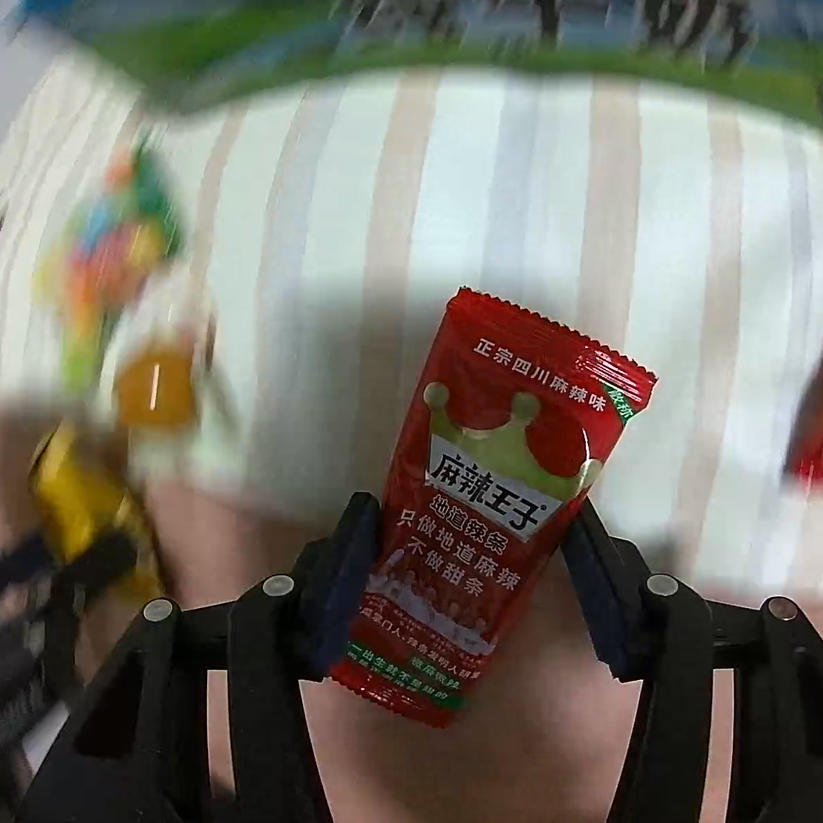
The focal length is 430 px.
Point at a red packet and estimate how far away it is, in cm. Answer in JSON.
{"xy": [519, 411], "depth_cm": 8.9}
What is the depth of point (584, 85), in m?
0.106
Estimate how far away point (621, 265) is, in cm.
10.6
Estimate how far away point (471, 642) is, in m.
0.099
